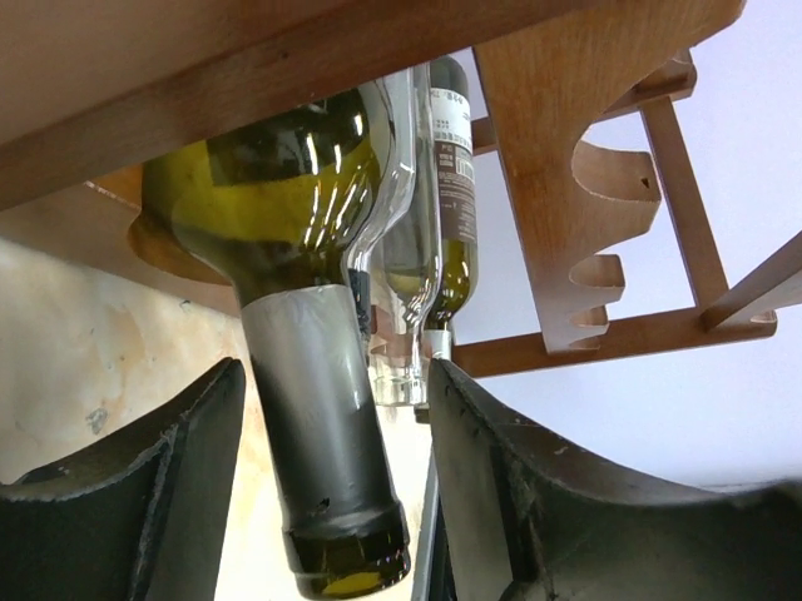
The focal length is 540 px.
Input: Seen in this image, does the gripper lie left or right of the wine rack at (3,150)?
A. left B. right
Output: B
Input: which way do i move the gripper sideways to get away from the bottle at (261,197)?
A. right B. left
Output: A
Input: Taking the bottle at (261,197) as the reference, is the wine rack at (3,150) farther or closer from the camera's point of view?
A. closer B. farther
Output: A
